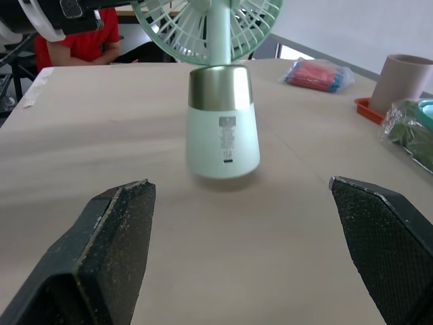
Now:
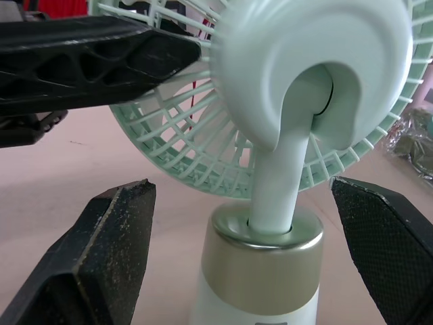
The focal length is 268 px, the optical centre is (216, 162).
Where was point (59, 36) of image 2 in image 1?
out of view
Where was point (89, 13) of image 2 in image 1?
out of view
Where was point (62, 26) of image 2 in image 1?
out of view
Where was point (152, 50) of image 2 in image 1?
out of view
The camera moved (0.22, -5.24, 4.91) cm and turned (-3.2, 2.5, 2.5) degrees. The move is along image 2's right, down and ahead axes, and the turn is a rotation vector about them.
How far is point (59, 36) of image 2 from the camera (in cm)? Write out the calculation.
Match in image 1: out of view, so can't triangulate
Depth ≈ 7.1 cm
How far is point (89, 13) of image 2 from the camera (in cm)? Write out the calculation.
Match in image 1: out of view, so can't triangulate
Depth ≈ 9.1 cm
